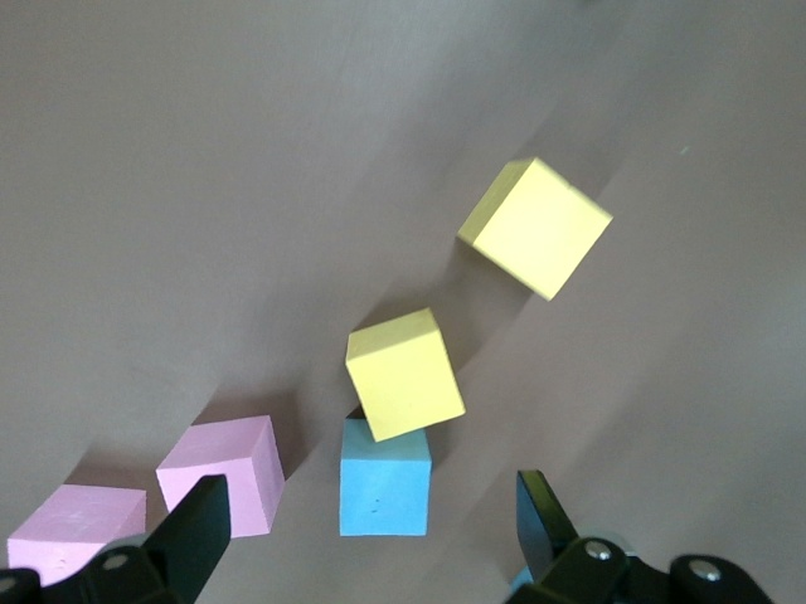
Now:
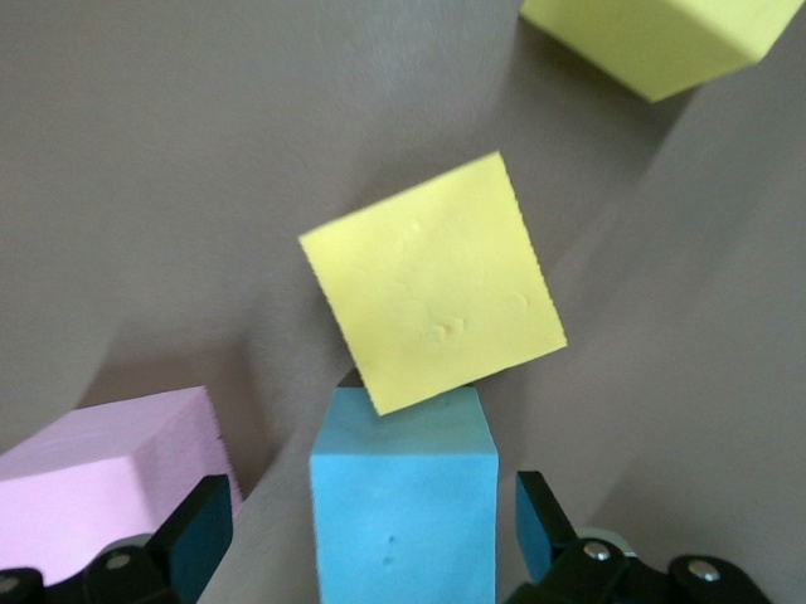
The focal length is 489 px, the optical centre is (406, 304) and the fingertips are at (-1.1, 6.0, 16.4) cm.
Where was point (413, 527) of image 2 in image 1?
[388, 495]
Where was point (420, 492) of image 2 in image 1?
[392, 478]
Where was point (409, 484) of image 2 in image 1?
[387, 474]
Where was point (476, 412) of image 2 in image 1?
[422, 438]
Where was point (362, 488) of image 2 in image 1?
[364, 476]
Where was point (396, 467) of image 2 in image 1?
[382, 466]
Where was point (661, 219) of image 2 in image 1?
[524, 341]
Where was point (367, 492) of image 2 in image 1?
[366, 478]
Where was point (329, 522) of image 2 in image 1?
[347, 492]
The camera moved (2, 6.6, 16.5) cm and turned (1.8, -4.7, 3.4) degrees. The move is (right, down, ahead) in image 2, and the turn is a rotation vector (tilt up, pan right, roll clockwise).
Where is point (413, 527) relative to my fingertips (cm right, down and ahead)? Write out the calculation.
Same point in image 1: (388, 495)
Lens distortion: small
With the camera's turn undone = (388, 495) rotated by (-1.8, 4.7, -3.4) degrees = (440, 513)
Shift in x = 440 - 413 = 27 px
Pixels from centre = 440 - 406 = 34 px
Depth = (focal length × move right - pixels from centre × move ahead) / shift = (489 × 2 - 34 × 16.5) / 27 = (978 - 561) / 27 = 417 / 27 = 15.4 cm
Right of the camera = (x - centre x) × depth / focal length = (413 - 406) × 15.4 / 489 = 0.2 cm
Down from the camera = (y - centre y) × depth / focal length = (527 - 304) × 15.4 / 489 = 7.0 cm
From the fingertips = (right, down, depth) - fingertips = (0.2, 7.0, 15.4) - (-1.1, 6.0, 16.4) = (1.3, 1.0, -1.0) cm
Would closing now pinch that exact spot? maybe
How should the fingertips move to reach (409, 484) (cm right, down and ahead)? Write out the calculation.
Same point in image 1: (387, 474)
Lens distortion: small
With the camera's turn undone = (387, 474) rotated by (-1.8, 4.7, -3.4) degrees = (438, 491)
Shift in x = 438 - 409 = 29 px
Pixels from centre = 438 - 406 = 32 px
Depth = (focal length × move right - pixels from centre × move ahead) / shift = (489 × 2 - 32 × 16.5) / 29 = (978 - 528) / 29 = 450 / 29 = 15.5 cm
Right of the camera = (x - centre x) × depth / focal length = (409 - 406) × 15.5 / 489 = 0.1 cm
Down from the camera = (y - centre y) × depth / focal length = (484 - 304) × 15.5 / 489 = 5.7 cm
From the fingertips = (right, down, depth) - fingertips = (0.1, 5.7, 15.5) - (-1.1, 6.0, 16.4) = (1.2, -0.3, -0.9) cm
Would closing now pinch that exact spot? yes
